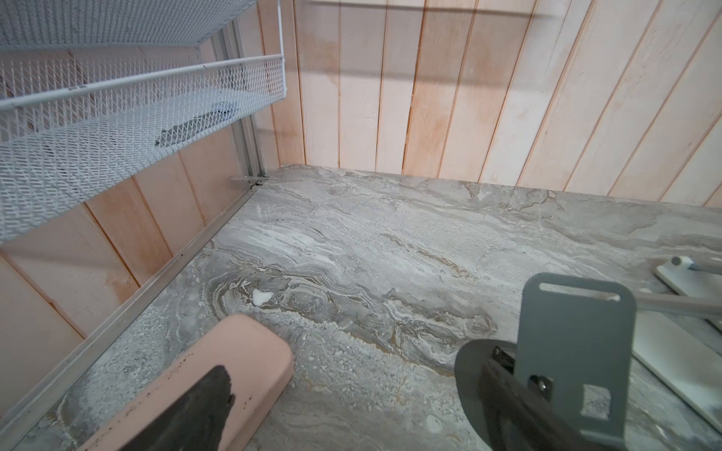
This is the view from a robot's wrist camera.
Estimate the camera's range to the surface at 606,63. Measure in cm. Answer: Somewhere near 34.7 centimetres.
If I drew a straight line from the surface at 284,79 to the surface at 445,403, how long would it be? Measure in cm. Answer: About 37.3 centimetres, straight-line.
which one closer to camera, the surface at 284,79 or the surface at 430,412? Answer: I'd say the surface at 430,412.
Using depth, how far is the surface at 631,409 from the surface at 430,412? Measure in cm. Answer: That's roughly 15.1 centimetres.
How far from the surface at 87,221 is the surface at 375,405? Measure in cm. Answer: They're about 32.0 centimetres apart.
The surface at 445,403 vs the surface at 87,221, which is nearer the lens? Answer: Looks like the surface at 445,403.
